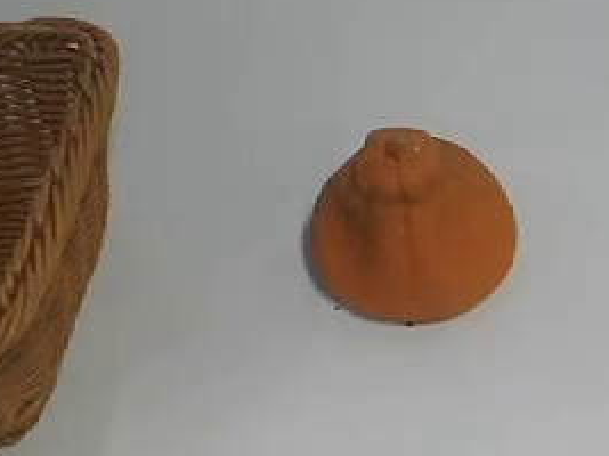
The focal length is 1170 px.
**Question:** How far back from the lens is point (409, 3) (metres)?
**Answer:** 0.695 metres

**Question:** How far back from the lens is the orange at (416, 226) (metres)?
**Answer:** 0.496 metres

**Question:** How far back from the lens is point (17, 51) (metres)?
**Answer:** 0.551 metres

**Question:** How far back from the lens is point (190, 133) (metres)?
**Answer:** 0.637 metres

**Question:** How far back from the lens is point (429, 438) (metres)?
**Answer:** 0.471 metres

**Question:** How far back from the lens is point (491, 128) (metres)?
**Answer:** 0.602 metres

